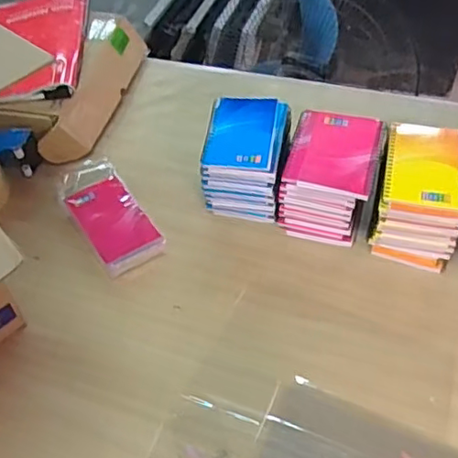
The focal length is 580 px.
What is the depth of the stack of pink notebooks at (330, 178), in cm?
77.5
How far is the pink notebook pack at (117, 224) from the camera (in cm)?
81.0
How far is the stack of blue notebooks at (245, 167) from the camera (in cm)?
80.7
